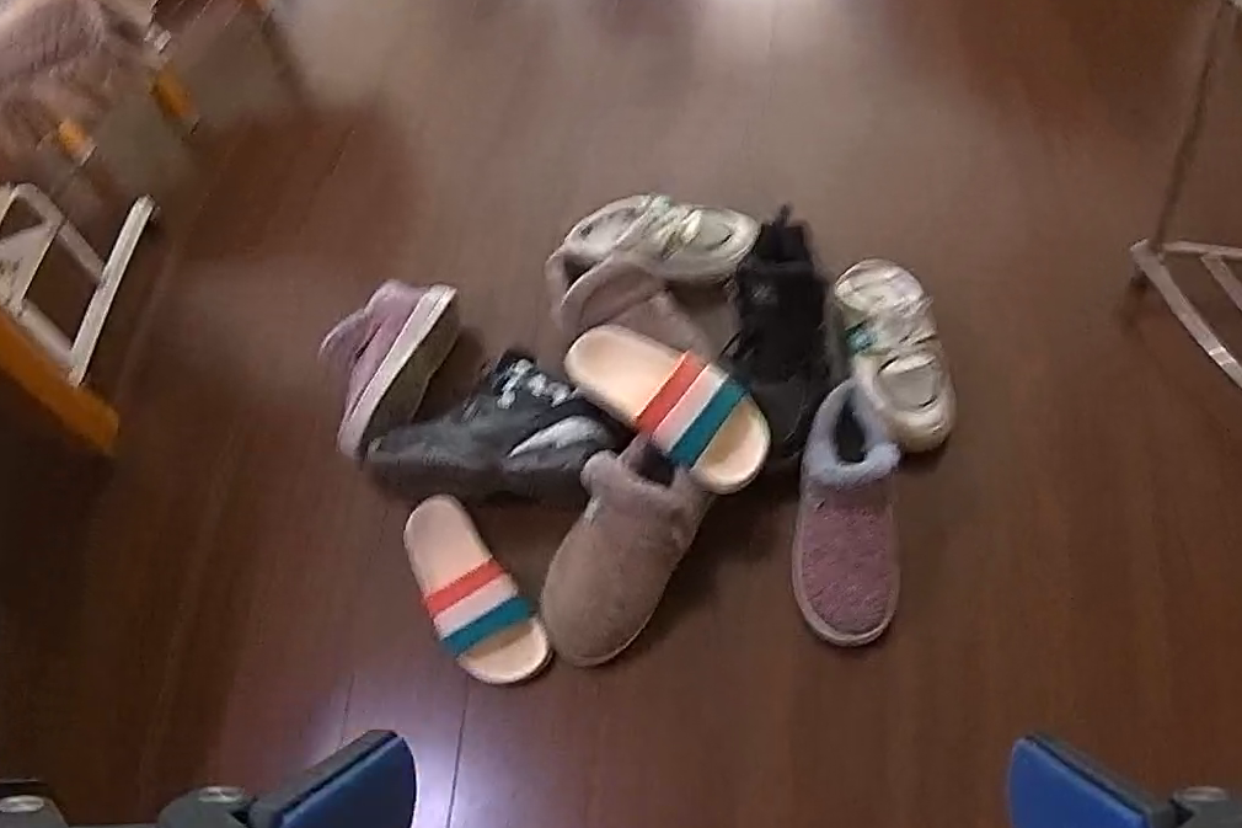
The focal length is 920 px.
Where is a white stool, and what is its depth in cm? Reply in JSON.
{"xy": [0, 266], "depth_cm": 99.6}
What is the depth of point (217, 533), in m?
1.063
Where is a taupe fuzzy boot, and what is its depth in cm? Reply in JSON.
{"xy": [617, 561], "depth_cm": 85.6}
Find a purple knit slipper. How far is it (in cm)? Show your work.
Location: (845, 545)
Edges: (845, 379), (845, 647)
Size in pixels = 647 - 379 = 268 px
True size ≈ 27.0 cm
Depth = focal length · true size / size in pixels = 920 · 27.0 / 268 = 92.7 cm
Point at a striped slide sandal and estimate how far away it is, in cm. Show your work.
Location: (476, 594)
Edges: (431, 623), (505, 568)
Size in pixels = √((505 - 431)² + (623 - 568)²) = 92 px
True size ≈ 9.9 cm
Depth = focal length · true size / size in pixels = 920 · 9.9 / 92 = 99.0 cm
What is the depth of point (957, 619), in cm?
88.5
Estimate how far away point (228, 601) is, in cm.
101.7
